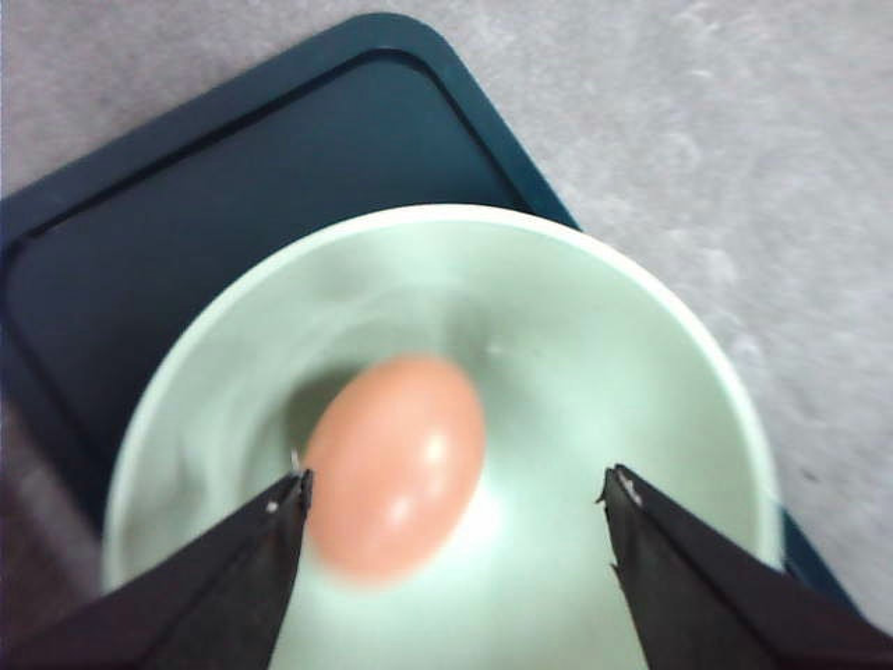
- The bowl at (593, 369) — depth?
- Around 0.171 metres.
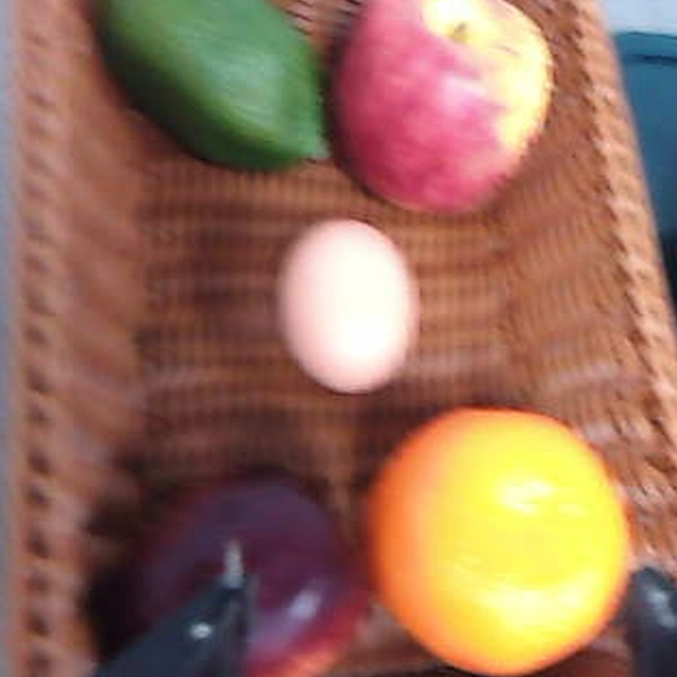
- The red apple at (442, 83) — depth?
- Around 0.306 metres.
